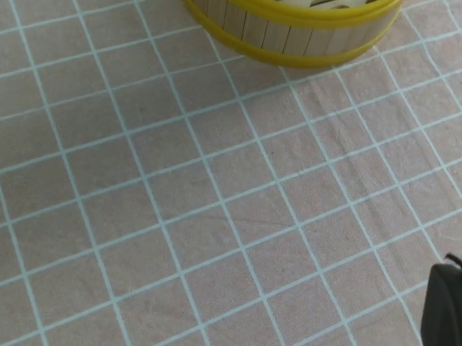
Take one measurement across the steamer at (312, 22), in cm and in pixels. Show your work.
Actual span: about 17.3 cm
Edge pixels: (198, 22), (393, 22)
Apparent span = 393 - 198 = 195 px
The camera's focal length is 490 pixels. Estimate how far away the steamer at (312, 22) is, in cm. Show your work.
Depth = focal length * actual span / apparent span = 490 * 17.3 / 195 = 43.5 cm
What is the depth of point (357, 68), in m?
0.471
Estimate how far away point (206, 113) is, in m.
0.413
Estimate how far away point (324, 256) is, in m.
0.388
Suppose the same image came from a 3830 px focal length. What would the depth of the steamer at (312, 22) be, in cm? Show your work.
Depth = focal length * actual span / apparent span = 3830 * 17.3 / 195 = 339.8 cm
